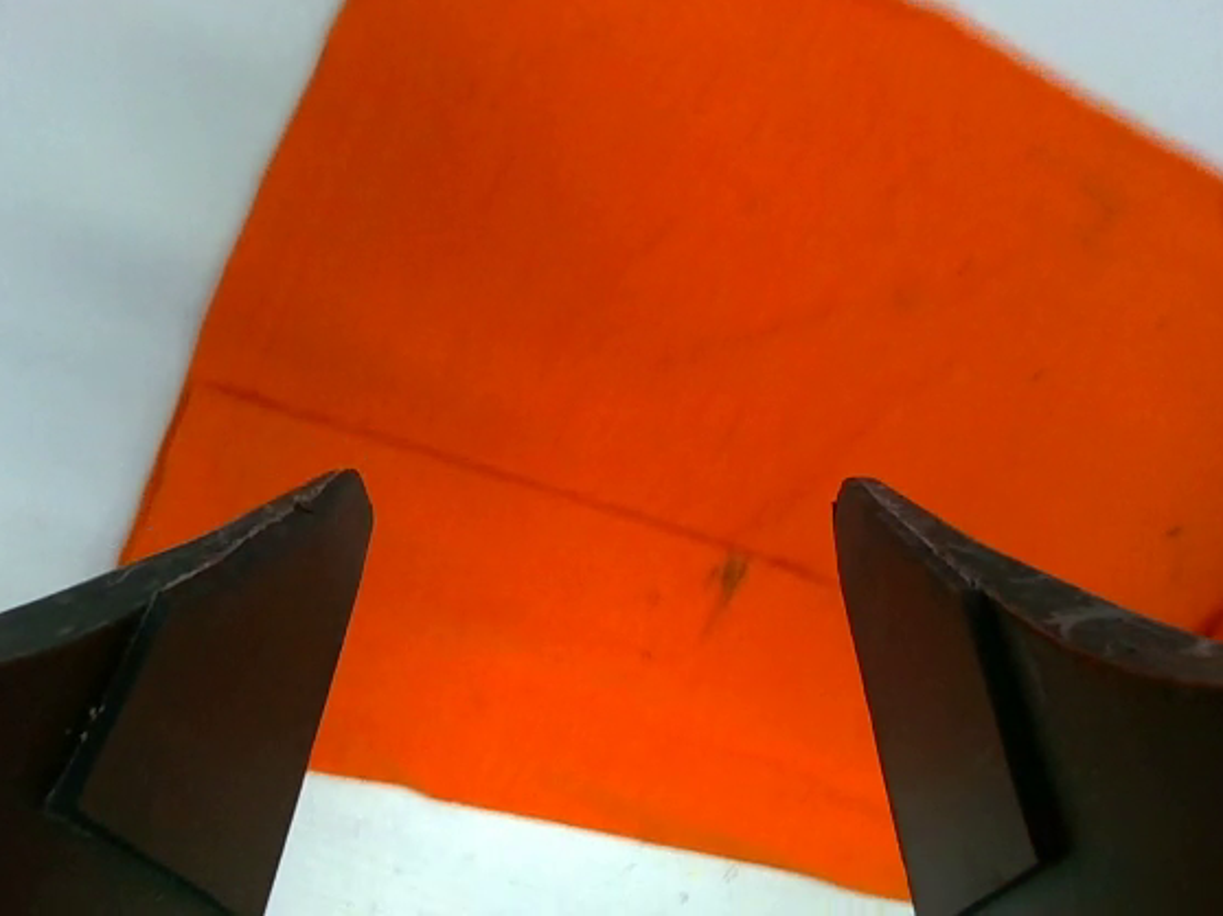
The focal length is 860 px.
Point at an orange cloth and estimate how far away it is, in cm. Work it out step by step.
Position in the image: (656, 226)
Opposite edges: (631, 834), (939, 16)
Size in pixels = √((939 − 631)² + (834 − 16)²) = 874 px
Real size ≈ 31.8 cm
Distance from the camera = focal length × real size ÷ size in pixels = 860 × 31.8 ÷ 874 = 31.3 cm
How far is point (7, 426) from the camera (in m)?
0.25
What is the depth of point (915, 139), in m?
0.32
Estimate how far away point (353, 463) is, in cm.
27.3
